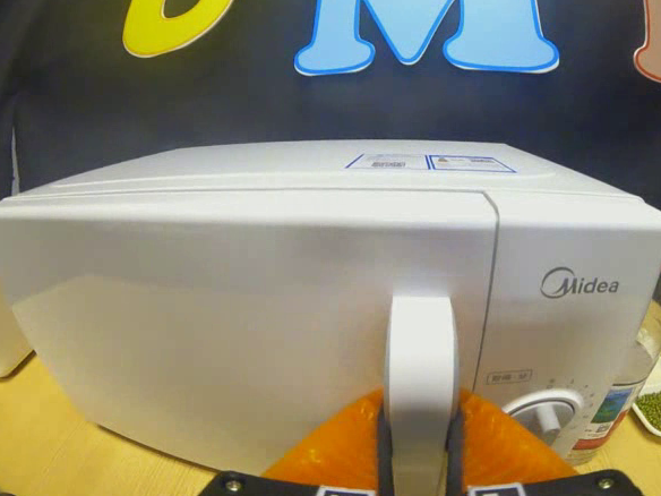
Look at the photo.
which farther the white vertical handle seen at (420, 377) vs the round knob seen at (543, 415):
The round knob
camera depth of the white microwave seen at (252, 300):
128mm
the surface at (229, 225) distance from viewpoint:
118mm
